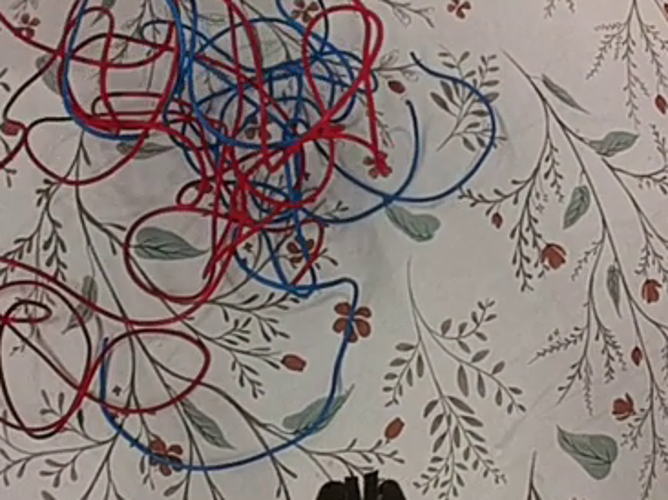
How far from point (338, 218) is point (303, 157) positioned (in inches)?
1.19

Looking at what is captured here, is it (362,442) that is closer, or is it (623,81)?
(362,442)

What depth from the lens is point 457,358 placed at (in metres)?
0.26

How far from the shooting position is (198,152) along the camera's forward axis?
0.26 m

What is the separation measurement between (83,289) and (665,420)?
0.874ft

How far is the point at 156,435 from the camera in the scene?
0.796 ft

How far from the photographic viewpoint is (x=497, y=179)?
0.27 m

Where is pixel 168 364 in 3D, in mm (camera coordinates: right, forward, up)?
(-68, 248, -48)

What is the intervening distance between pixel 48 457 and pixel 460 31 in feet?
0.88

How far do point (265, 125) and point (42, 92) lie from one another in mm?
109

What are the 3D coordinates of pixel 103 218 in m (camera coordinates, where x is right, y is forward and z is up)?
(-0.100, 0.256, 0.012)

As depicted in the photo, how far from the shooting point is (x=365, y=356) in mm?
253

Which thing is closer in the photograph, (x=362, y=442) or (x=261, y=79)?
(x=362, y=442)

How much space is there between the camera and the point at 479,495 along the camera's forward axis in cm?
24.5

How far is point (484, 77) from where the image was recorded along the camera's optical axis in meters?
0.28

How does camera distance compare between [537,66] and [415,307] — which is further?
[537,66]

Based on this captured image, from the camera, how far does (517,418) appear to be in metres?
0.25

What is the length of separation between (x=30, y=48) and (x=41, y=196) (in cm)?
7.6

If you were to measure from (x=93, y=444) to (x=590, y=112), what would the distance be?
0.27m

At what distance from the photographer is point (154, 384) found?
0.808 ft

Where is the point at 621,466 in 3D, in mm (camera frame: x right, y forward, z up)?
(128, 250, -100)
